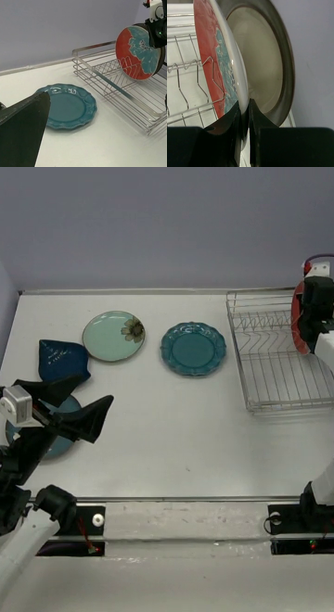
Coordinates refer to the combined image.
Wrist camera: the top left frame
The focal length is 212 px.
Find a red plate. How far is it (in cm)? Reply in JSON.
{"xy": [138, 52], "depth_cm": 82.1}
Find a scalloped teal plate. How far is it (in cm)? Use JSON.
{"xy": [65, 107], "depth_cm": 65.4}
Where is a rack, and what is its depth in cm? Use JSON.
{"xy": [157, 95], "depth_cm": 83.1}
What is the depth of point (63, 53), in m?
0.905
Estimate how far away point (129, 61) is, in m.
0.861
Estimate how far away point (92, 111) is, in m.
0.647
